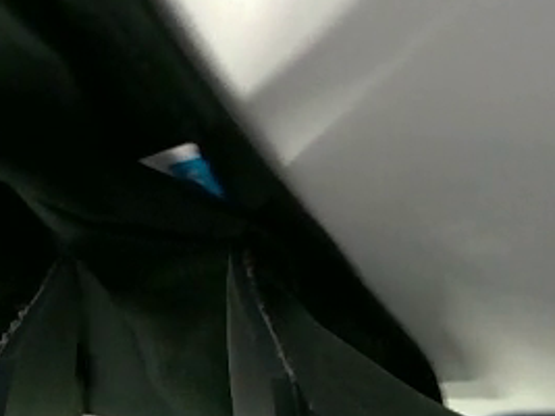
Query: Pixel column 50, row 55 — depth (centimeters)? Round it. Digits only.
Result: 15
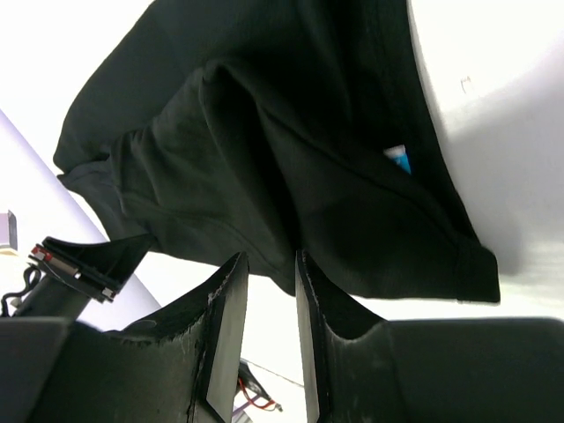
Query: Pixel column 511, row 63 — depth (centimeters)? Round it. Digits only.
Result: 9
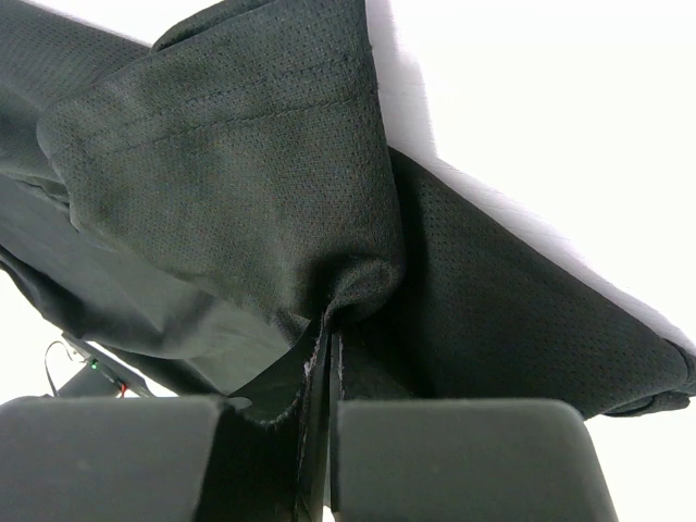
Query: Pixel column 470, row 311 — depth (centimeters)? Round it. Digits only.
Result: 12
